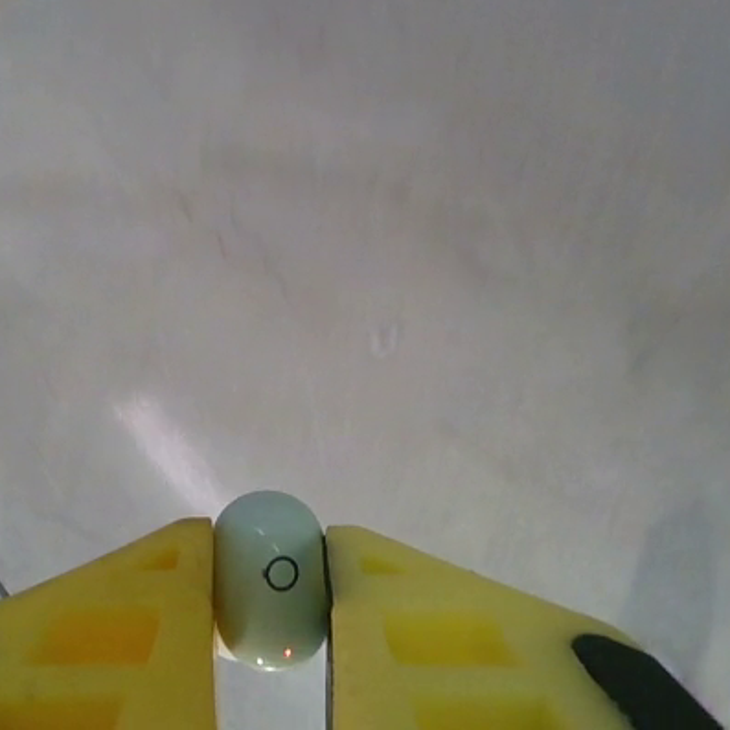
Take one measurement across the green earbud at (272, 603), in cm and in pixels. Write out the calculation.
True size ≈ 2.1 cm
Edge pixels: (272, 491), (272, 668)
Size in pixels = 668 − 491 = 177 px
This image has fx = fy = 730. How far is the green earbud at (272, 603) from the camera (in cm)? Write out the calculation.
Distance = focal length × true size ÷ size in pixels = 730 × 2.1 ÷ 177 = 8.7 cm
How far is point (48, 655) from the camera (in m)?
0.07
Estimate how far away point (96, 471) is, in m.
0.26
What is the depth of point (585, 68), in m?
0.22
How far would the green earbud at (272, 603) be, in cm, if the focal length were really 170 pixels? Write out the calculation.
Distance = focal length × true size ÷ size in pixels = 170 × 2.1 ÷ 177 = 2.0 cm
